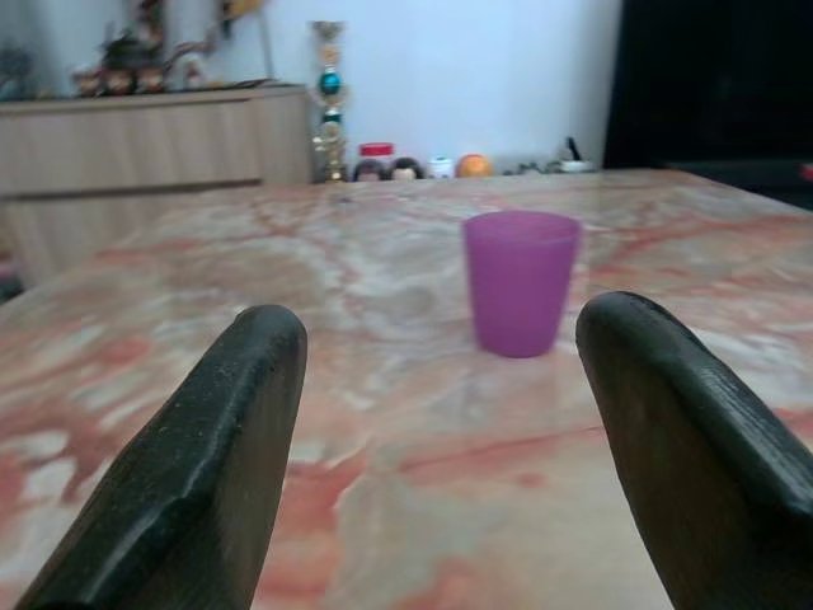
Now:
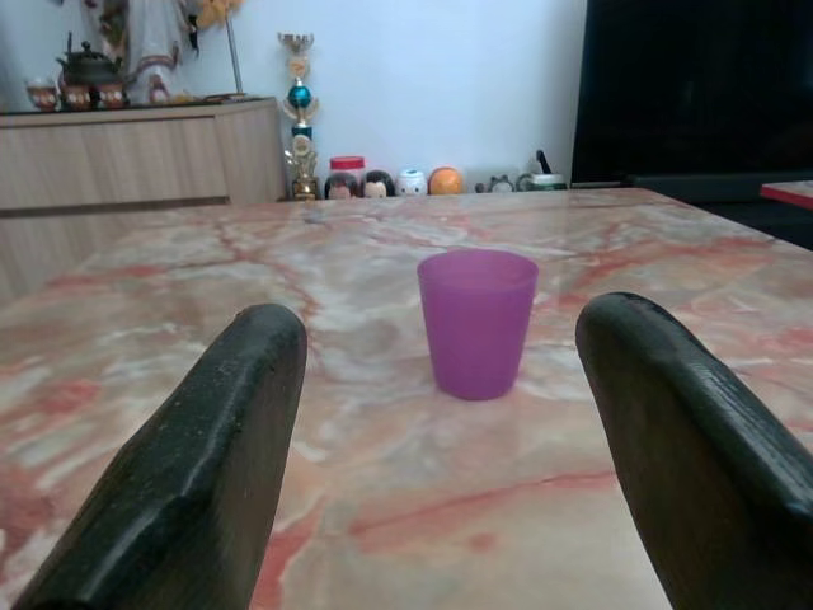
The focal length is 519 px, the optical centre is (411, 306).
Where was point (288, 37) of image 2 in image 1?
[320, 24]
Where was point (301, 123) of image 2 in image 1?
[331, 110]
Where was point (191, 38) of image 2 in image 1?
[225, 26]
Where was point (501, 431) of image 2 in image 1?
[543, 385]
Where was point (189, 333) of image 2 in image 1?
[233, 297]
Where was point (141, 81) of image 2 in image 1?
[178, 67]
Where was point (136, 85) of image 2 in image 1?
[173, 71]
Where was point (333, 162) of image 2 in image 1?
[363, 148]
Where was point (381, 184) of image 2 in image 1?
[409, 171]
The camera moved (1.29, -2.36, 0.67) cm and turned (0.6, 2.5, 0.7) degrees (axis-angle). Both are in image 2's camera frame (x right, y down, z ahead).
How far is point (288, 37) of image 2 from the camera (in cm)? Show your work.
In image 1: (320, 24)
Lens distortion: small
With the camera's turn undone = (320, 24) rotated by (-0.6, -2.5, -0.7) degrees = (294, 30)
Shift in y = 30 − 37 = -7 px, too small to triangulate
Estimated depth ≈ 141.2 cm
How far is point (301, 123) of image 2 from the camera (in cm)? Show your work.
In image 1: (331, 110)
Lens distortion: small
With the camera's turn undone = (331, 110) rotated by (-0.6, -2.5, -0.7) degrees = (306, 116)
Shift in y = 116 − 123 = -7 px, too small to triangulate
Estimated depth ≈ 148.9 cm
